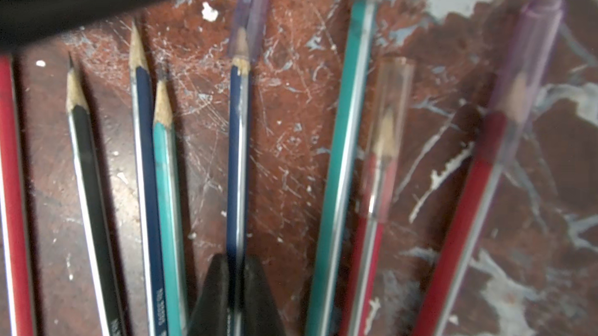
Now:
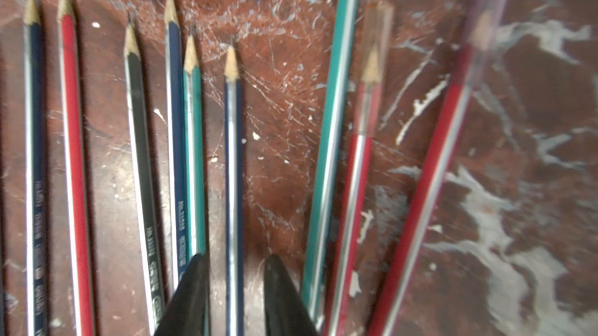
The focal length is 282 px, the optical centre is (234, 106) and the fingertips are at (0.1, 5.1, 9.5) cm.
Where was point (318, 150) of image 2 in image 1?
[319, 228]
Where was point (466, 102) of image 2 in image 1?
[497, 183]
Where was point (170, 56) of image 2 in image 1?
[138, 108]
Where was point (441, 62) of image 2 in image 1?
[463, 128]
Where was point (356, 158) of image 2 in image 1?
[365, 245]
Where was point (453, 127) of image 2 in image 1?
[480, 211]
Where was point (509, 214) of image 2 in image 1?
[534, 304]
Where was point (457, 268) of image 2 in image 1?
out of view
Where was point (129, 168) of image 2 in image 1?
[84, 245]
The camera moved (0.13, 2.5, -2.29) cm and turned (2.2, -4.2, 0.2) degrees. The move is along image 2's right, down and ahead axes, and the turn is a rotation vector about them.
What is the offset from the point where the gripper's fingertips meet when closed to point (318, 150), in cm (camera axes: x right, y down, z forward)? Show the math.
Match in image 1: (319, 228)
Lens distortion: small
Without the rotation = (319, 228) rotated by (-2.2, 4.2, -0.2) degrees = (344, 244)
Parallax in y = 244 - 150 = 94 px
Pixels from centre = 244 - 106 = 138 px
Depth = (focal length * move down - pixels from centre * move ahead) / parallax = (282 * 2.5 - 138 * (-2.29)) / 94 = (705 - (-316.02)) / 94 = 1021.02 / 94 = 10.9 cm
Right of the camera = (x - centre x) * depth / focal length = (318 - 234) * 10.9 / 282 = 3.2 cm
Down from the camera = (y - centre y) * depth / focal length = (150 - 106) * 10.9 / 282 = 1.7 cm
Offset = (right, down, depth) - fingertips = (3.2, 1.7, 10.9) - (0.1, 5.1, 9.5) = (3.1, -3.4, 1.4) cm
Between the fingers? no
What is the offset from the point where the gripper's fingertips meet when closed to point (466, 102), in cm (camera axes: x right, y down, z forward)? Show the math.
Match in image 1: (497, 183)
Lens distortion: small
Without the rotation = (497, 183) rotated by (-2.2, 4.2, -0.2) degrees = (542, 200)
Parallax in y = 200 - 102 = 98 px
Pixels from centre = 200 - 106 = 94 px
Depth = (focal length * move down - pixels from centre * move ahead) / parallax = (282 * 2.5 - 94 * (-2.29)) / 98 = (705 - (-215.26)) / 98 = 920.26 / 98 = 9.4 cm
Right of the camera = (x - centre x) * depth / focal length = (466 - 234) * 9.4 / 282 = 7.7 cm
Down from the camera = (y - centre y) * depth / focal length = (102 - 106) * 9.4 / 282 = -0.1 cm
Offset = (right, down, depth) - fingertips = (7.7, -0.1, 9.4) - (0.1, 5.1, 9.5) = (7.6, -5.2, -0.1) cm
Between the fingers? no
